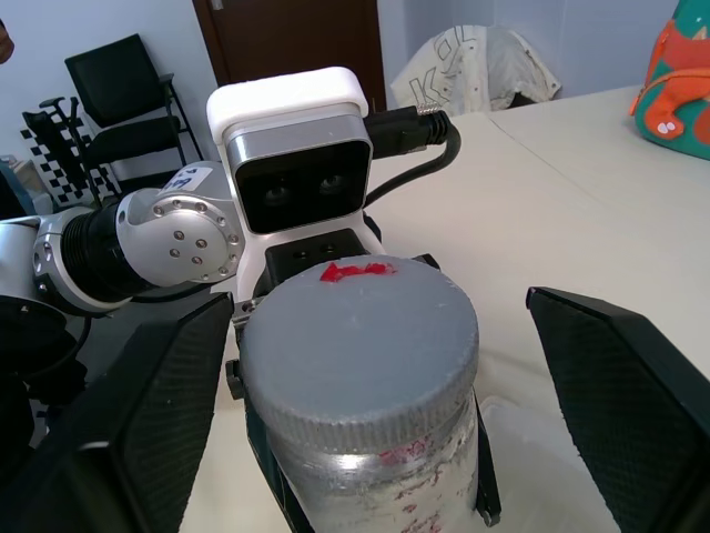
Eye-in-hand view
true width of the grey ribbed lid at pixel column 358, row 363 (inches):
1.8
